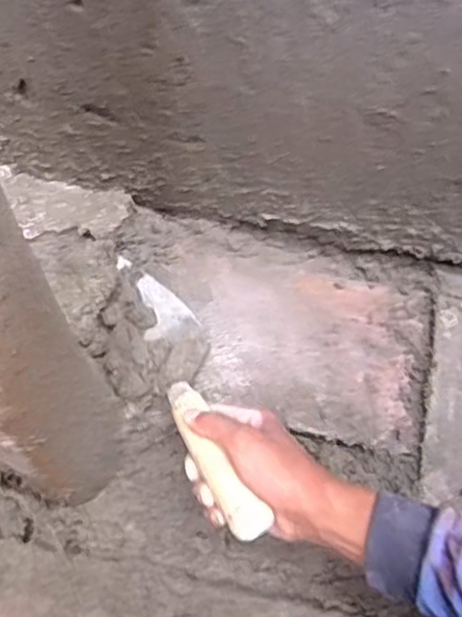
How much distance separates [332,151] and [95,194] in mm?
244

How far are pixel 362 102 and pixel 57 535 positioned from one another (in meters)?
0.428

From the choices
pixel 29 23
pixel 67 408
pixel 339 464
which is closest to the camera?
pixel 67 408

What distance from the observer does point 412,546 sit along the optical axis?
1.411 ft

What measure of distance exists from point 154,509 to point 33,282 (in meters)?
0.336

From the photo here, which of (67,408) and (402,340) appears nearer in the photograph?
(67,408)

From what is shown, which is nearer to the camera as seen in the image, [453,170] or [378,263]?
[453,170]

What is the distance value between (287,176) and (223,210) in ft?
0.284

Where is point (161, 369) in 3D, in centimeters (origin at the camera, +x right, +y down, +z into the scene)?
(-6.0, 5.2, 58.5)

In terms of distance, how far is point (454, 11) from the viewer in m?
0.389

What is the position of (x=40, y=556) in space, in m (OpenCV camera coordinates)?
(-0.153, 0.198, 0.552)

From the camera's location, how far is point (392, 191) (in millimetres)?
547

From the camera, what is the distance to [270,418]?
50.5cm

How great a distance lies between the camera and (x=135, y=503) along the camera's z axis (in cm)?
59.9

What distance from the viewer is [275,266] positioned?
2.105ft

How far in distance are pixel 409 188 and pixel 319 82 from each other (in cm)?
12.9

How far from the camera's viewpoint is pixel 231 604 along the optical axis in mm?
538

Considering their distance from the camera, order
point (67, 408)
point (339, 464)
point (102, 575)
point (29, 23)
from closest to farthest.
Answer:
point (67, 408)
point (29, 23)
point (102, 575)
point (339, 464)

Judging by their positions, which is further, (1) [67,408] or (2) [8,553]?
(2) [8,553]

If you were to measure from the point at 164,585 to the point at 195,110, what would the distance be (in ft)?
1.234

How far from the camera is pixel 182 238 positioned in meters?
0.652

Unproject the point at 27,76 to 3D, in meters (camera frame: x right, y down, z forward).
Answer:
(-0.166, -0.189, 0.531)

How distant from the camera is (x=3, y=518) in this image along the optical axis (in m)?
0.565
